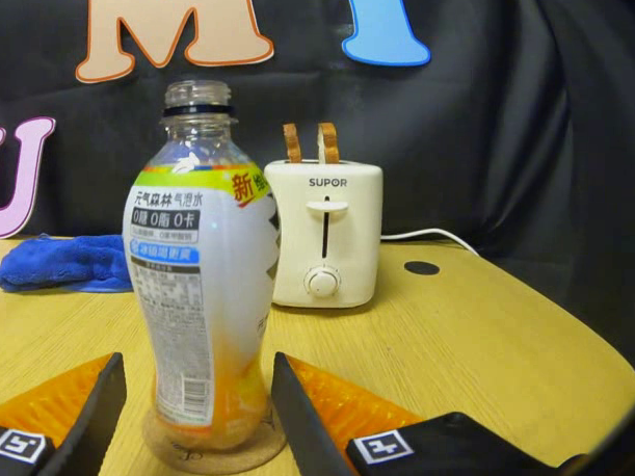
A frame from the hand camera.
closer to camera: the blue cloth at x=67, y=263 or the coaster at x=214, y=460? Answer in JSON. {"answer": "coaster"}
Let me know the depth of the white toaster at x=323, y=229. [cm] Answer in JSON. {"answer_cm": 33.9}
Work out how far the spot at pixel x=90, y=99 is from the camera's viewpoint. [cm] Answer in JSON. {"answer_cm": 56.5}
